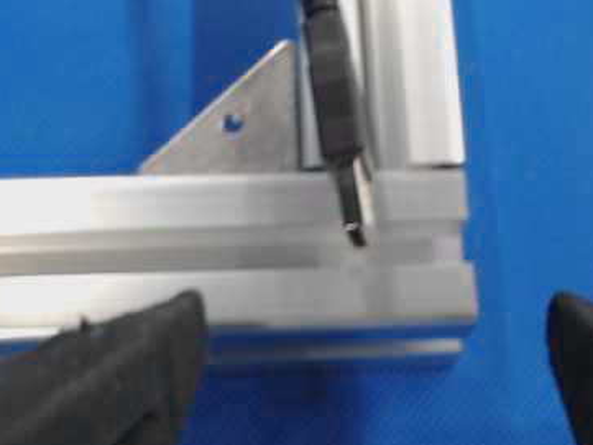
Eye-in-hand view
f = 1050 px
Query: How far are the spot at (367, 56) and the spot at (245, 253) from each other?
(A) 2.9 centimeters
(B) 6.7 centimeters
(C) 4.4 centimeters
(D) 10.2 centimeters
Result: C
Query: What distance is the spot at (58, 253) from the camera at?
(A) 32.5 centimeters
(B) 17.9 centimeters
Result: B
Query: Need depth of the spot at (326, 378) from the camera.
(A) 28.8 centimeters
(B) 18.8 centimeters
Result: B
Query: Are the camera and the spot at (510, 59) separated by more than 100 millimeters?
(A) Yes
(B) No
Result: A
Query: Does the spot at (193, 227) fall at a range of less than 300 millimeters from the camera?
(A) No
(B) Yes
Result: B
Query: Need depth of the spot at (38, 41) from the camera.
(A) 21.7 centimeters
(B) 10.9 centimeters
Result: A
